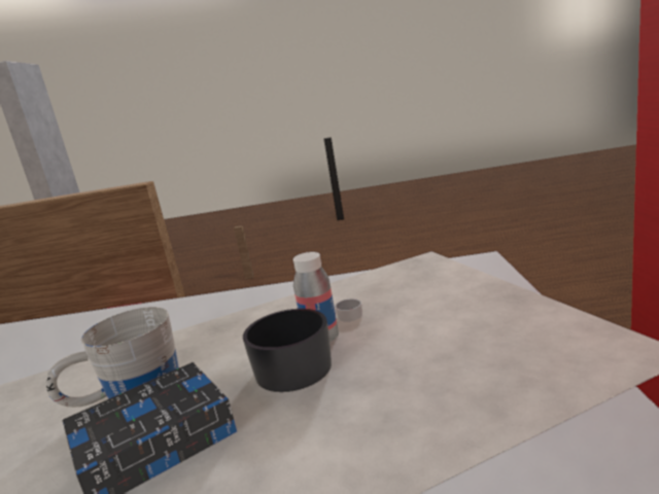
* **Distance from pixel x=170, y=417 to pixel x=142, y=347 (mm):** 90
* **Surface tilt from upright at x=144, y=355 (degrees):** 4
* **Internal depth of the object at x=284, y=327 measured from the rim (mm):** 41
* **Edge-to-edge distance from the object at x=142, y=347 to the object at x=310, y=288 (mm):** 137
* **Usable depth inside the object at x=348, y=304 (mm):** 13
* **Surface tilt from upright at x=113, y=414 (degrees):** 90
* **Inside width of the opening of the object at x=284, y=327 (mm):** 80
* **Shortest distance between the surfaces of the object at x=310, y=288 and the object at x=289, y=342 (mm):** 7
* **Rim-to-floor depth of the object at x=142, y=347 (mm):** 77
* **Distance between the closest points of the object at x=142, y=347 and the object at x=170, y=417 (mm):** 9
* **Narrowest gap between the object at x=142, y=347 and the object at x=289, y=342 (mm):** 74
